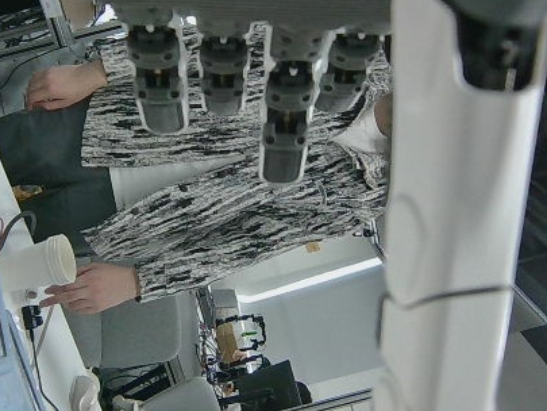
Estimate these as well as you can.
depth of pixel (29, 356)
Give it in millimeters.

1050 mm

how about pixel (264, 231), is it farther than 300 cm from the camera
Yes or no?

no

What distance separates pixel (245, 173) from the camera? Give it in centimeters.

127.7 cm

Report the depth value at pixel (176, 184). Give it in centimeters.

127.5 cm

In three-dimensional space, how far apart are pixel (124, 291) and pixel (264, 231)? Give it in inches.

11.9 in

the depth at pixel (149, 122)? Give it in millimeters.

215 mm

